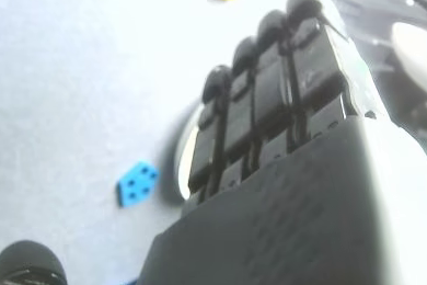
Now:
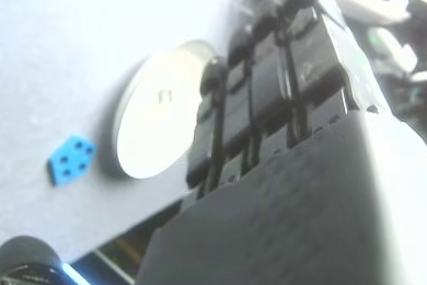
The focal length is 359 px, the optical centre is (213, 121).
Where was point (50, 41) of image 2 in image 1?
[129, 77]
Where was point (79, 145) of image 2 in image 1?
[145, 170]
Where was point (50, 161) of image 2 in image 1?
[119, 184]
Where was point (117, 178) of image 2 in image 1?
[177, 203]
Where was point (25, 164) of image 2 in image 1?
[98, 186]
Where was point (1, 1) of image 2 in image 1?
[93, 43]
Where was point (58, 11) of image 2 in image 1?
[137, 51]
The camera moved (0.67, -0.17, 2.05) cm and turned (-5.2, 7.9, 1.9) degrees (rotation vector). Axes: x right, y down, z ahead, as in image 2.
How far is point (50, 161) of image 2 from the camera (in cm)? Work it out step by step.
Match in image 1: (119, 184)
Lens distortion: small
With the camera's turn undone = (119, 184) rotated by (5.2, -7.9, -1.9) degrees = (67, 157)
Shift in x = 67 − 50 = 17 px
Pixels from centre = 67 − 213 = -146 px
Depth = (focal length × move right − pixels from centre × move ahead) / shift = (359 × 0.67 − (-146) × 2.05) / 17 = (240.53 − (-299.3)) / 17 = 539.83 / 17 = 31.8 cm
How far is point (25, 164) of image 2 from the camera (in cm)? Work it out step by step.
Match in image 1: (98, 186)
Lens distortion: small
With the camera's turn undone = (98, 186) rotated by (5.2, -7.9, -1.9) degrees = (44, 160)
Shift in x = 44 − 25 = 19 px
Pixels from centre = 44 − 213 = -169 px
Depth = (focal length × move right − pixels from centre × move ahead) / shift = (359 × 0.67 − (-169) × 2.05) / 19 = (240.53 − (-346.45)) / 19 = 586.98 / 19 = 30.9 cm
